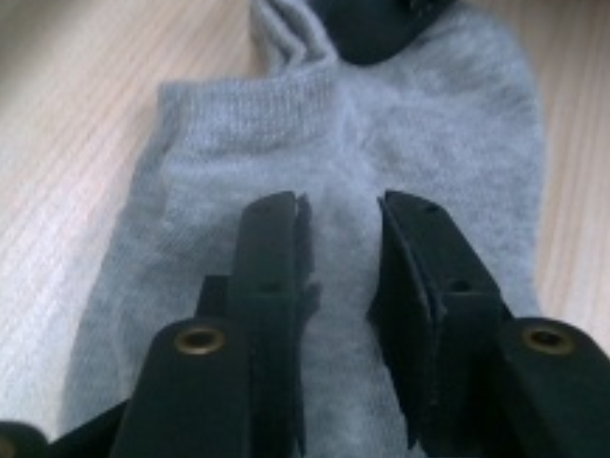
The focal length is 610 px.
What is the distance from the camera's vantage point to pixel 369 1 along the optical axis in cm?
11.5

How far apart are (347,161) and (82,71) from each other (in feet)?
0.20

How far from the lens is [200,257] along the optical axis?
96 millimetres

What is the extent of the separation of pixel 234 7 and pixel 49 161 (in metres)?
0.06

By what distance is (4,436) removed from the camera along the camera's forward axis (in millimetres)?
57

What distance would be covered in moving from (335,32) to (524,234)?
5.4cm

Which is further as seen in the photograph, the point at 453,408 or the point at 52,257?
the point at 52,257

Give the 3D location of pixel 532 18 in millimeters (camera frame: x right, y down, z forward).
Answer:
(66, -62, 178)

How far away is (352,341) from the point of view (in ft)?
0.31

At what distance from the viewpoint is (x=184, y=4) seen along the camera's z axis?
0.465 ft

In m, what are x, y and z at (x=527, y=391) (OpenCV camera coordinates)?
(0.022, 0.016, 0.062)

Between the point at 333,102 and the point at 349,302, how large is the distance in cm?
3.7

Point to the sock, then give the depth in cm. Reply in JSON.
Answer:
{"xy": [389, 122], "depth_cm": 12.2}

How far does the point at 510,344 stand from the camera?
0.225 ft

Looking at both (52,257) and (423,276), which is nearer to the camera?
(423,276)

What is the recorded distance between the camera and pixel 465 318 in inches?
2.86

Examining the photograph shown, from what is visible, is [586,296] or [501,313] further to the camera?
[586,296]

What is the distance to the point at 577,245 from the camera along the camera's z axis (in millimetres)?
143
